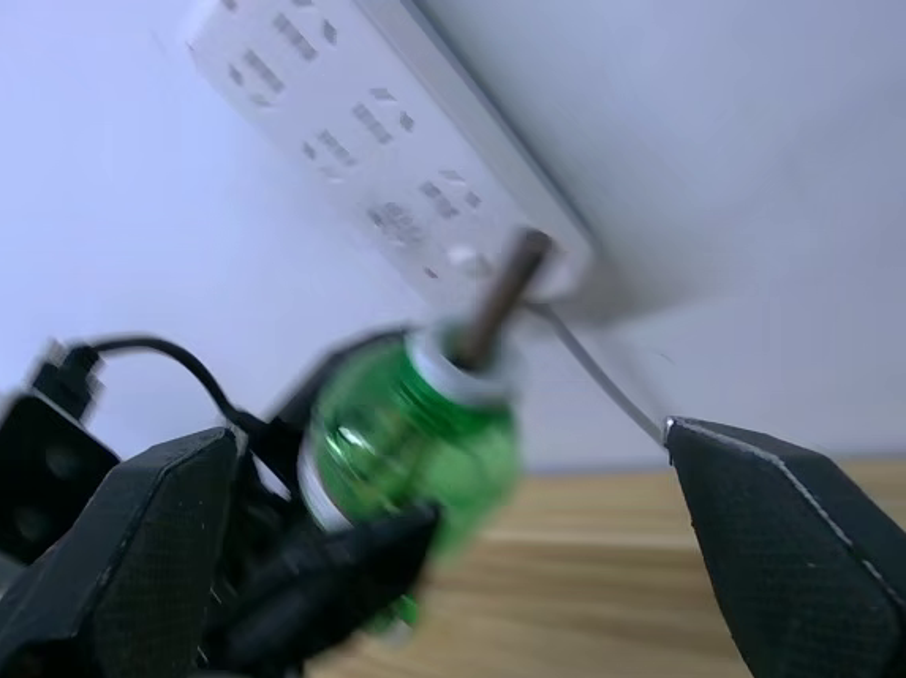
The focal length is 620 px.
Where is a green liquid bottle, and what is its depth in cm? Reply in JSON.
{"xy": [408, 427], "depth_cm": 12.4}
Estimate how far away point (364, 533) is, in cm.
12.2
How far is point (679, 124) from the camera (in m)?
0.228
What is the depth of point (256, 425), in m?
0.188
